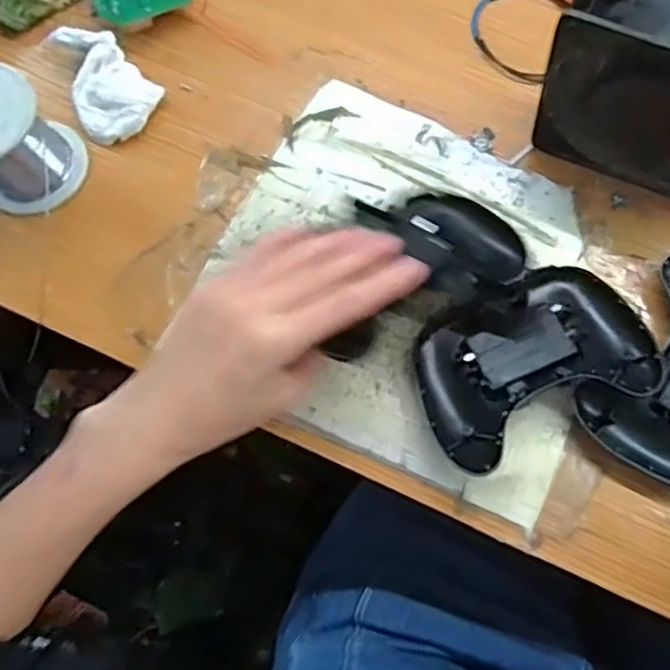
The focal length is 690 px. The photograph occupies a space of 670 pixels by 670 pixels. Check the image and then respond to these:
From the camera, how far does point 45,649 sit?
382mm

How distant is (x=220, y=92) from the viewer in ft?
1.475

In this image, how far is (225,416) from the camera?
343 mm

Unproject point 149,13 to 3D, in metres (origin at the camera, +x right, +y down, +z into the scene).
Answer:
(-0.117, -0.209, 0.460)

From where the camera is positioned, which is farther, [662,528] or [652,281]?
[652,281]

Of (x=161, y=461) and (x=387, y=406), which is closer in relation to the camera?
(x=161, y=461)

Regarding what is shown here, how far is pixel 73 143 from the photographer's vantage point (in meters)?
0.448

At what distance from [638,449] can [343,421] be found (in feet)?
0.528

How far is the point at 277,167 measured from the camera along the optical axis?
1.420 feet

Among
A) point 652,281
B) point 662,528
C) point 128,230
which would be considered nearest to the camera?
point 662,528

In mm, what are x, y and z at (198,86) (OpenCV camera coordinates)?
(-84, -160, 452)

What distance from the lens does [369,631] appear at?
1.450ft

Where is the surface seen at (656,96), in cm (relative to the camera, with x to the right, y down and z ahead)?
(17.4, -13.0, 34.2)

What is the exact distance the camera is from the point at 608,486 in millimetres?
356

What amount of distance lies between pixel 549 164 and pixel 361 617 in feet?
1.013

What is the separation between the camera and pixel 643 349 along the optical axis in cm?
34.2

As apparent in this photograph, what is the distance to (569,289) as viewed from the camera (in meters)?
0.372

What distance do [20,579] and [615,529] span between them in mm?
288

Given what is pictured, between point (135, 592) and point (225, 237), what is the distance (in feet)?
1.369

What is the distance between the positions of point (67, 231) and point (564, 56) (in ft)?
1.003

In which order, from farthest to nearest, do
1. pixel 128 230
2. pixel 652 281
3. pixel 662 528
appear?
pixel 128 230 → pixel 652 281 → pixel 662 528

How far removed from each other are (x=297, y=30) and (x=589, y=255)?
246mm

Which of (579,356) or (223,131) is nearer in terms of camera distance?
(579,356)
